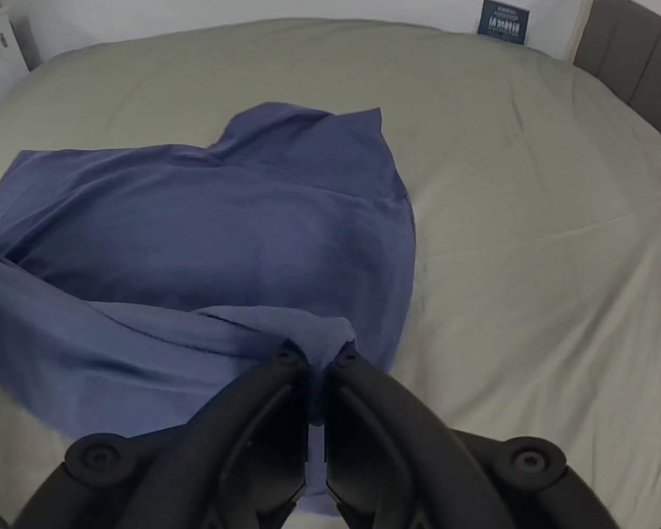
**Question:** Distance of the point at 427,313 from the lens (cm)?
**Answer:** 23.4 cm

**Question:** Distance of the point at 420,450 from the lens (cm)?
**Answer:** 5.6 cm

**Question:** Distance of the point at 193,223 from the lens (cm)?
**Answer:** 26.0 cm

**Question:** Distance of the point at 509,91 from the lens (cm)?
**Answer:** 42.8 cm

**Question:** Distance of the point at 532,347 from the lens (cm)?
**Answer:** 21.6 cm

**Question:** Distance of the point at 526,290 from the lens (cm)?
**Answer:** 24.2 cm

